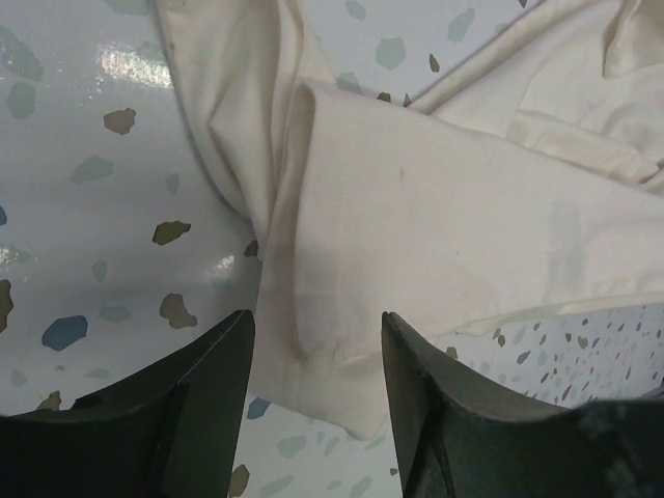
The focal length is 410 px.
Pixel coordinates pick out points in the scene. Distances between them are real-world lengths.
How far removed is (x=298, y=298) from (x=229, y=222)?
1.80 inches

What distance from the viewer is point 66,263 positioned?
146mm

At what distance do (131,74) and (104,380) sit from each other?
120 mm

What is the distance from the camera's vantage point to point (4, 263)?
135 millimetres

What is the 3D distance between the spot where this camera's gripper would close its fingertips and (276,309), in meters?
0.025

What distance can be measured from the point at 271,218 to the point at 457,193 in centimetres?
10.3

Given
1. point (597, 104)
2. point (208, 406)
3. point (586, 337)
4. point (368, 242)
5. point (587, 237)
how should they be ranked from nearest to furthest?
point (208, 406)
point (368, 242)
point (587, 237)
point (597, 104)
point (586, 337)

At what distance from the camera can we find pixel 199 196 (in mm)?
166

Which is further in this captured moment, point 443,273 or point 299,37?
point 443,273

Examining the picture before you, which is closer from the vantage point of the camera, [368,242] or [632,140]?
[368,242]

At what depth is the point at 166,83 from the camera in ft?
0.485

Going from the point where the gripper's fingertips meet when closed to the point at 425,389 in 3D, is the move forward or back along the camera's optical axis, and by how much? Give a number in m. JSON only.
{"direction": "back", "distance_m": 0.069}

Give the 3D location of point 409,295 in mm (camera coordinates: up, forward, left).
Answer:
(-21, 198, -34)

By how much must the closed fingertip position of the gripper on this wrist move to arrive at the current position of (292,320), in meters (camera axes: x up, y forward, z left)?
(-0.003, 0.018, 0.011)

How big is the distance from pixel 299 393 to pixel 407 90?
158mm

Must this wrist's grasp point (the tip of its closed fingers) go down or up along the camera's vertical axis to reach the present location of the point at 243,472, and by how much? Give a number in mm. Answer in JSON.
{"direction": "down", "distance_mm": 95}

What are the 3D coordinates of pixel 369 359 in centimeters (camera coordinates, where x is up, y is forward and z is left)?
(-5.0, 18.8, -1.4)

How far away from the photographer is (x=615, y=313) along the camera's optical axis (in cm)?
45.8

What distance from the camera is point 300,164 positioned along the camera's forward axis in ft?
0.506

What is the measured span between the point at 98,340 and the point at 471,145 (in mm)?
195

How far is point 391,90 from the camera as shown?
204mm

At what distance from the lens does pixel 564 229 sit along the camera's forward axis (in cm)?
26.9

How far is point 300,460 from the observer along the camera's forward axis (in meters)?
0.239

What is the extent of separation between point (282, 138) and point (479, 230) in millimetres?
126

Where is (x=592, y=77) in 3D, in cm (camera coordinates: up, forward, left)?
(13.2, 30.2, -19.2)

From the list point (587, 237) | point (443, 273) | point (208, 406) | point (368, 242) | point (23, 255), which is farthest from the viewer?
point (587, 237)

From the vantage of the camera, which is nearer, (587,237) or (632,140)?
(587,237)
